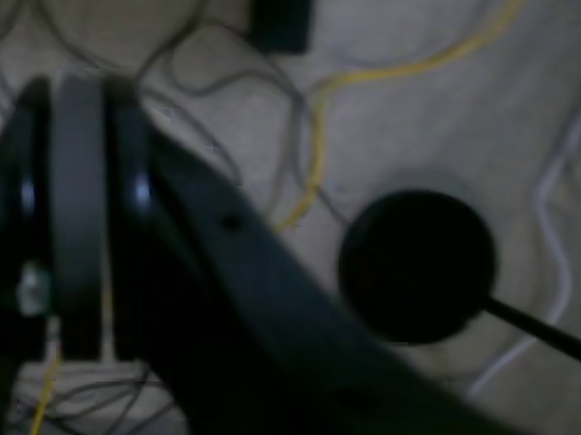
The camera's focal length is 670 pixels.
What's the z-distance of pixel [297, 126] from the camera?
Somewhere near 93.8 cm.
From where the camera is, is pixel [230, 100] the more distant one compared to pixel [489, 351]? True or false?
False
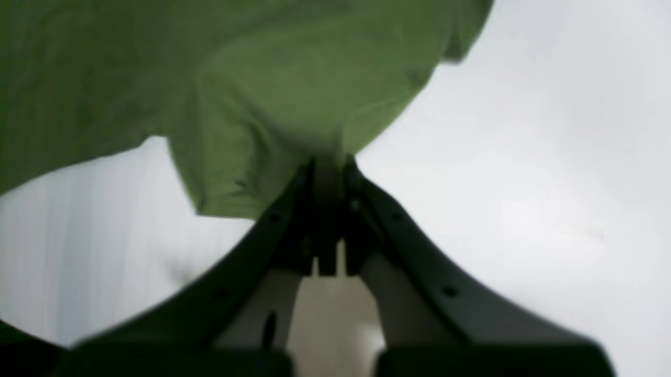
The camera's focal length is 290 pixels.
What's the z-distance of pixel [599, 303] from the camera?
Somewhere near 15.5 cm.
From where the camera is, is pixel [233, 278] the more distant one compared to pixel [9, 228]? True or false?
False
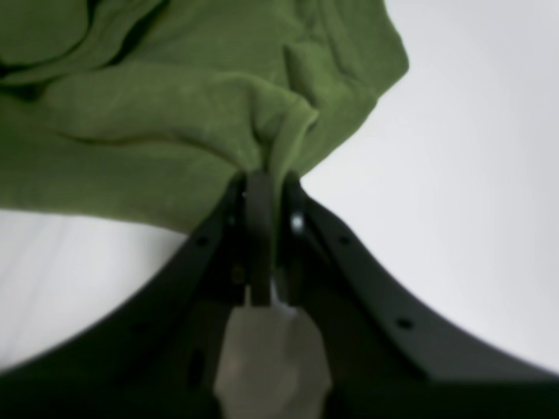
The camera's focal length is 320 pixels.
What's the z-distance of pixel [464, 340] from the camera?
Somewhere near 5.5 cm.
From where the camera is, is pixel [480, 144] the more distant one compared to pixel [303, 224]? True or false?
True
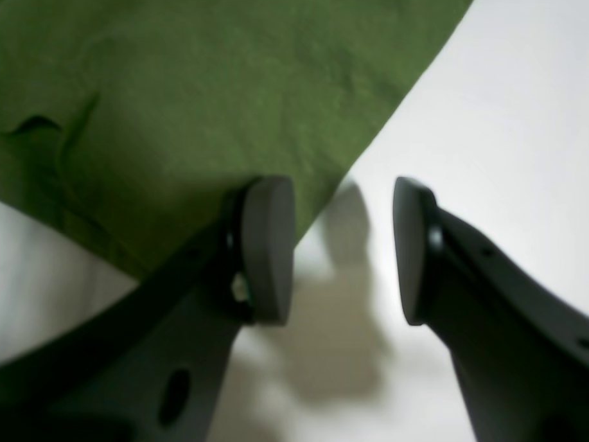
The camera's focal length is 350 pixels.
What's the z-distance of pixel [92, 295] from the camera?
Somewhere near 14.5 cm.
